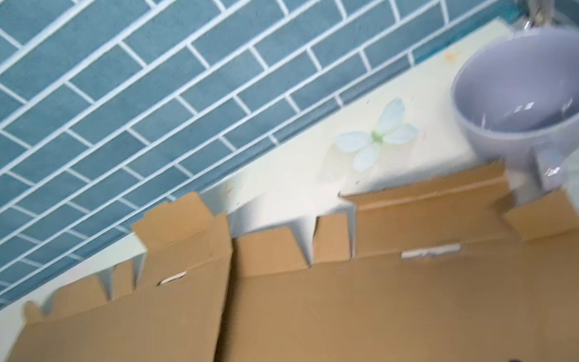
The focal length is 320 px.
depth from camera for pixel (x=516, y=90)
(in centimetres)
It's about 28.3 cm away.

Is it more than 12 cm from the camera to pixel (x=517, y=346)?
Yes.

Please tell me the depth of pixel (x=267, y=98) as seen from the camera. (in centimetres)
50.9 cm.

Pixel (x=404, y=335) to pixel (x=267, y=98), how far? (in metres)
About 0.368 m apart.

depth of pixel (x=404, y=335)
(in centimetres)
Depth: 25.9 cm.

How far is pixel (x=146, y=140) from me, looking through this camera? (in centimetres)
Maybe 55.4 cm.

